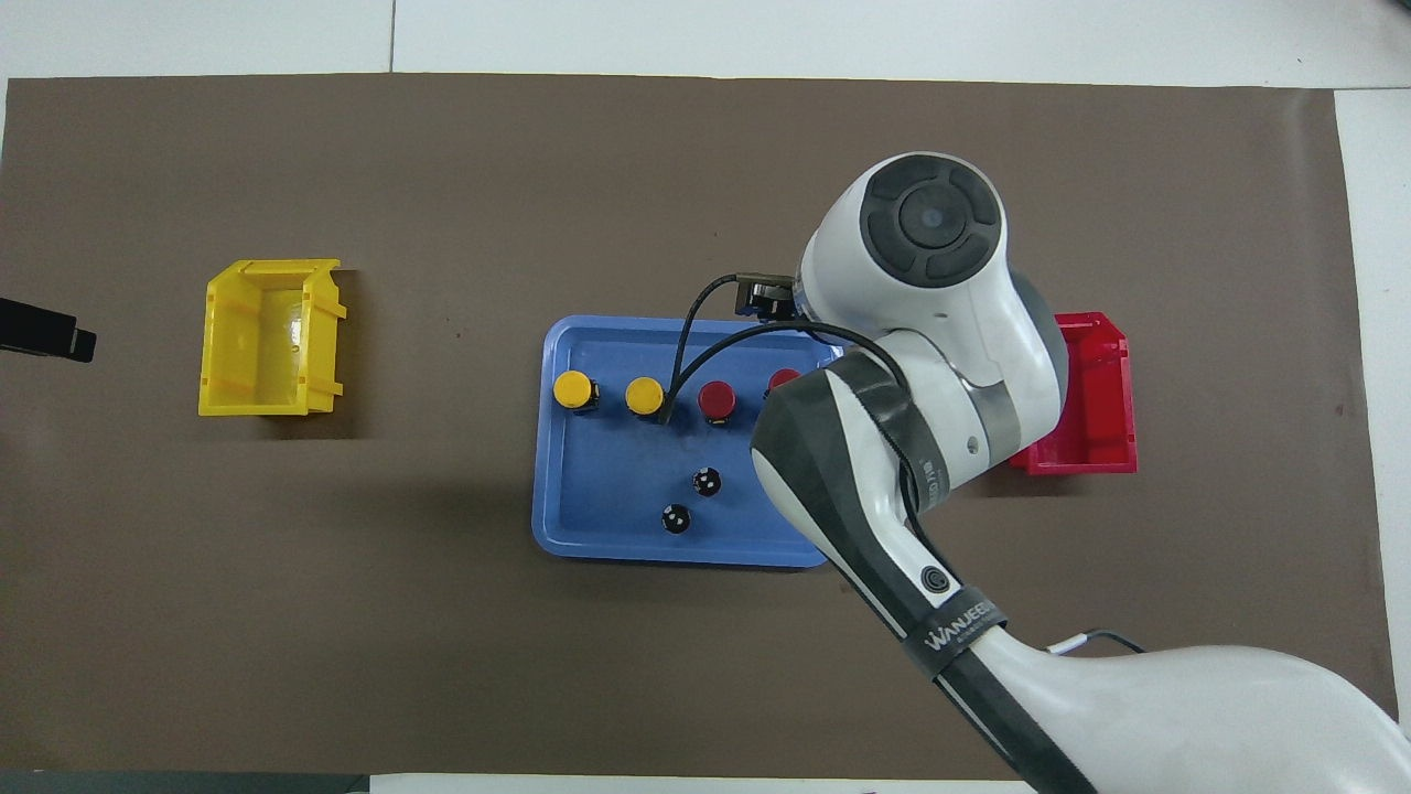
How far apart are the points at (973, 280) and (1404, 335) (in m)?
0.838
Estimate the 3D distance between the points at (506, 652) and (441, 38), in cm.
72.1
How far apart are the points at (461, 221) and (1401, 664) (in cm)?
115.2
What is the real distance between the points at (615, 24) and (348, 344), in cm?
49.4
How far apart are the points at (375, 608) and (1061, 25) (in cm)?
104.4
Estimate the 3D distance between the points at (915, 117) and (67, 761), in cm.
118.0
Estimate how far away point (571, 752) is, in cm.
81.4
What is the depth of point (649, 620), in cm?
83.2
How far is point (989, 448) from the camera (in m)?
0.410
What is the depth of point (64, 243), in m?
0.883
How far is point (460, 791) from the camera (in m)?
0.811
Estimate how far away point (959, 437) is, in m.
0.402
